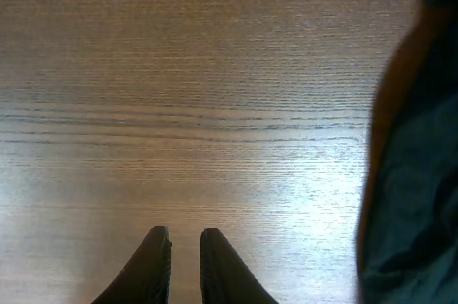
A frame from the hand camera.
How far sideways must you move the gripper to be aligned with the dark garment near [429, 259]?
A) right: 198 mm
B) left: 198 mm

A)

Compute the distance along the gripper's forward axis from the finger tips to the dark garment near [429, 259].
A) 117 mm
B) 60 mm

A)

